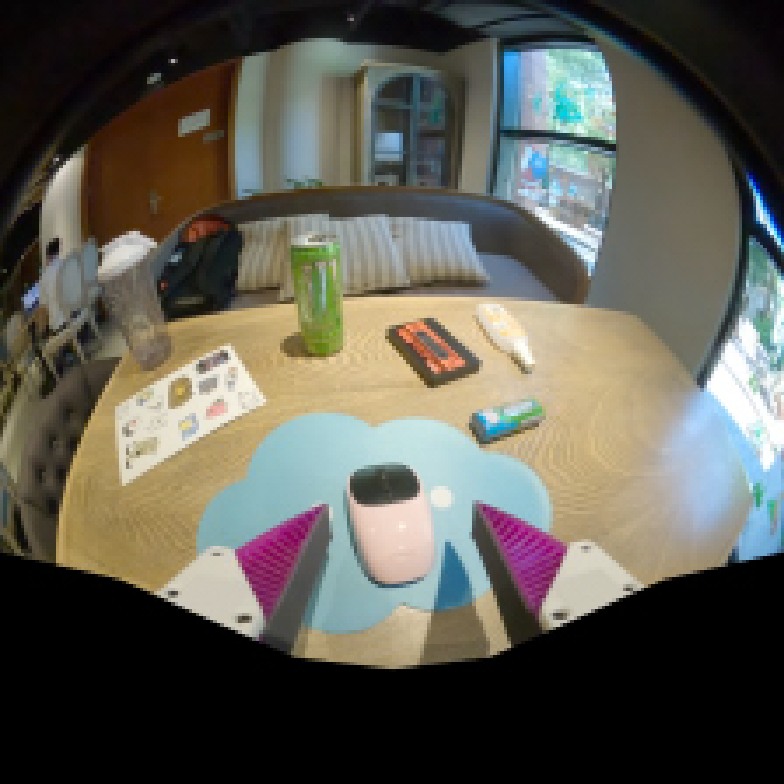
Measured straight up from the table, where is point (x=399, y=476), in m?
roughly 0.03 meters
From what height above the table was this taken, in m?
roughly 0.25 meters
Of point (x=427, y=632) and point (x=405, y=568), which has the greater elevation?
point (x=405, y=568)
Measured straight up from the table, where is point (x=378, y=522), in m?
roughly 0.04 meters
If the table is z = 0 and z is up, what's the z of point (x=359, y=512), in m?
roughly 0.03 meters
